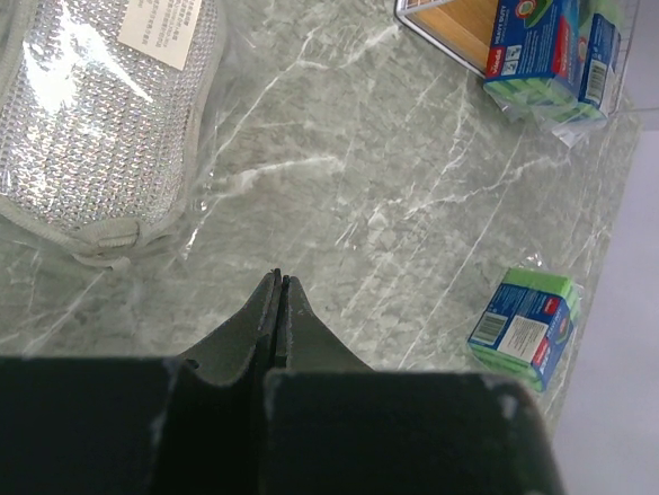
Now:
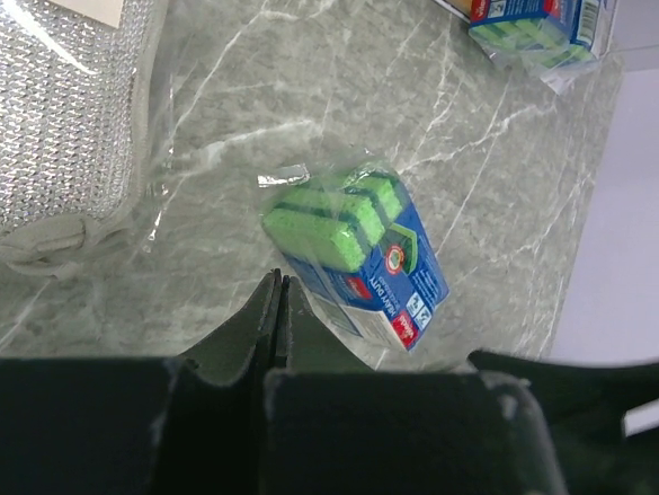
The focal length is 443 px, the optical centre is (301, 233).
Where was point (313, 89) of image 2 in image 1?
[338, 129]
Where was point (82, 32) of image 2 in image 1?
[154, 72]
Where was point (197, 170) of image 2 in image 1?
[231, 193]
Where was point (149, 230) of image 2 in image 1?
[187, 240]
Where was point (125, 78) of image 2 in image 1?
[183, 110]
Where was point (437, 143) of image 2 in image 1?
[451, 186]
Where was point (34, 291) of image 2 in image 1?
[85, 285]
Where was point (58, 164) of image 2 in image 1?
[124, 175]
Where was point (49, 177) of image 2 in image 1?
[115, 185]
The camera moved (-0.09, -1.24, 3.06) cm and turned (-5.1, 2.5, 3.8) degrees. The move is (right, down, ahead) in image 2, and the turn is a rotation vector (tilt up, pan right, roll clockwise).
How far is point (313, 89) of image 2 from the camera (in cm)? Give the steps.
Match in image 1: (338, 129)
Lens distortion: small
Corrected for the turn = (338, 129) rotated by (5.1, -2.5, -3.8) degrees = (311, 85)
Parallax in y = 85 - 89 = -4 px, too small to triangulate
Depth by eye ~ 31.2 cm
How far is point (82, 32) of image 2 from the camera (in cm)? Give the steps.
Match in image 1: (154, 72)
Lens distortion: small
Corrected for the turn = (154, 72) rotated by (5.1, -2.5, -3.8) degrees = (114, 34)
Parallax in x = 114 - 82 = 32 px
Pixels from centre = 114 - 301 = -187 px
Depth = (focal length * move right - pixels from centre * move ahead) / parallax = (443 * (-0.09) - (-187) * 3.06) / 32 = (-39.87 - (-572.22)) / 32 = 532.35 / 32 = 16.6 cm
